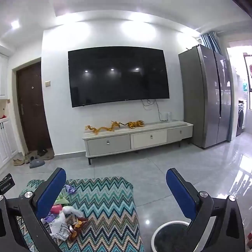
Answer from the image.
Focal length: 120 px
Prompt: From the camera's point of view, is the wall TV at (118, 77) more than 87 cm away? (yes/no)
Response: Yes.

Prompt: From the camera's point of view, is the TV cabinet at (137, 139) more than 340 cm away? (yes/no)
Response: No.

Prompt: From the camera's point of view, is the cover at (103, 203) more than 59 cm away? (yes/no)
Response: No.

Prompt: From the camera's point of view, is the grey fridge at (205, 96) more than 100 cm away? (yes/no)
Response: Yes.

